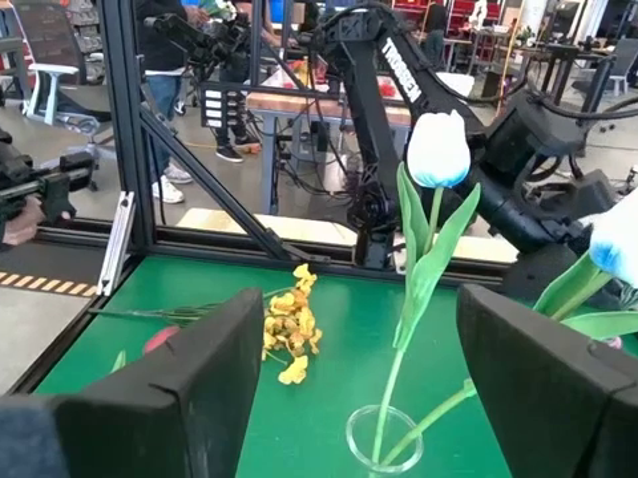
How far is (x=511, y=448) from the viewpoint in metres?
0.083

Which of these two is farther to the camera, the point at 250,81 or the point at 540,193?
the point at 250,81

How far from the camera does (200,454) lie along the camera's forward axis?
0.065 m

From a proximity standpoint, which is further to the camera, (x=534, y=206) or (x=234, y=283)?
(x=234, y=283)

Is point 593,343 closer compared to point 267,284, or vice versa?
point 593,343

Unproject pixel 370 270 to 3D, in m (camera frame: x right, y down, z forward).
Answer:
(0.079, 0.048, 0.669)

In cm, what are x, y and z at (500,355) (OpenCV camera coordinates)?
(3.6, 2.3, 8.5)

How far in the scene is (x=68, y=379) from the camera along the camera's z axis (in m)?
0.452

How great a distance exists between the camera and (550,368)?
70 mm

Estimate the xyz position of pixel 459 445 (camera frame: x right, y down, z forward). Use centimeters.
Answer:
(13.7, 20.1, 42.1)

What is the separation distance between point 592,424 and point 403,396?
43.8cm

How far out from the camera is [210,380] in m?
0.068

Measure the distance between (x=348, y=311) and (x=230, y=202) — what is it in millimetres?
231

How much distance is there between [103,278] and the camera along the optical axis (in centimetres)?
59.4

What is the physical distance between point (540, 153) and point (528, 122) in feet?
0.103

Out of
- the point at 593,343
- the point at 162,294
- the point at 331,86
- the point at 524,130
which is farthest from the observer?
the point at 331,86

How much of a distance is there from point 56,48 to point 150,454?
128.33 inches

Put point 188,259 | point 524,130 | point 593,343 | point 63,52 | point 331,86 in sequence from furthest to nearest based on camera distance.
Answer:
point 63,52 → point 331,86 → point 188,259 → point 524,130 → point 593,343

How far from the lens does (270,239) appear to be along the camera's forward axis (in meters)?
0.652

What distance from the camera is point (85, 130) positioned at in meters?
2.821

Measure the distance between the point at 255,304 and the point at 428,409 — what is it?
0.421 m

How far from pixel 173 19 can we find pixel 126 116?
1375 millimetres

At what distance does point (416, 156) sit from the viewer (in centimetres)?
26.3
